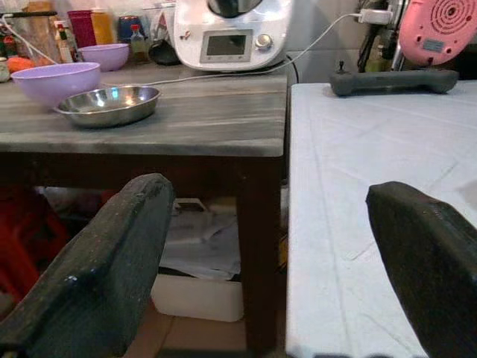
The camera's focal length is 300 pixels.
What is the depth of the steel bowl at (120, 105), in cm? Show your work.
Real span ≈ 13.3 cm
Opposite edges: (62, 114), (156, 100)
Span in the image = √((156 - 62)² + (114 - 100)²) = 95 px
Depth = focal length × real span / span in the image = 300 × 13.3 / 95 = 42.0 cm
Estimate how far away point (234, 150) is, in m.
0.379
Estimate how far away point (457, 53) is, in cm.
55.9
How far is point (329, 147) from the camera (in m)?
0.354
